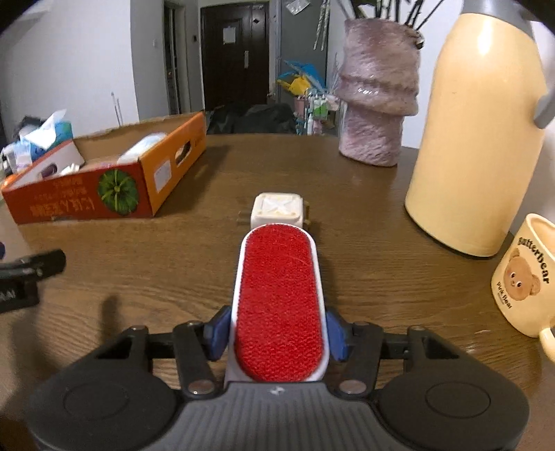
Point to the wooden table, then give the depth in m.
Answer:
(173, 264), 0.214 m

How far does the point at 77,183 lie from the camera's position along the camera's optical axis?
230mm

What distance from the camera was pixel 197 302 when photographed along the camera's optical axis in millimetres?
184

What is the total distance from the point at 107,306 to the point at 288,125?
139.3 centimetres

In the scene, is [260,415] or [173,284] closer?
[260,415]

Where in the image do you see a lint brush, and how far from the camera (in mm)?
(279,295), 136 mm

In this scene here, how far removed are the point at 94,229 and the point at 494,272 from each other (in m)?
0.448

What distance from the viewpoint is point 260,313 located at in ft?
0.414

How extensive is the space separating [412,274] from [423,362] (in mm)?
163

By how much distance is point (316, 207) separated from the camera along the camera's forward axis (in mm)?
284

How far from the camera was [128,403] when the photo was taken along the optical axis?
4.4cm

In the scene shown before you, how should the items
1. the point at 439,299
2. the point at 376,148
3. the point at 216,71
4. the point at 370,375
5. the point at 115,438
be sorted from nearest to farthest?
1. the point at 115,438
2. the point at 370,375
3. the point at 439,299
4. the point at 376,148
5. the point at 216,71

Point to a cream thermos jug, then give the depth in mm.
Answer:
(479,139), 160 mm

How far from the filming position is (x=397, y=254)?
227mm

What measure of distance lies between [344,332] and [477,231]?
211 mm

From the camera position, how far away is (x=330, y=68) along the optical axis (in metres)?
2.026

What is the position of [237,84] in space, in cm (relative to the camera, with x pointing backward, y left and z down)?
(-382.0, 71.4, -292.1)

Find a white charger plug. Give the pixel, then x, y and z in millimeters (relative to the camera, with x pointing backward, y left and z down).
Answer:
(278,210), at (-218, 0, -34)

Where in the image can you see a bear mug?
[524,274]

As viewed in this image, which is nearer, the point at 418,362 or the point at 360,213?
the point at 418,362

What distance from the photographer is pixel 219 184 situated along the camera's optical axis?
1.071ft

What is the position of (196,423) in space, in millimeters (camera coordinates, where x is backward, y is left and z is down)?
(-43, 17, 36)
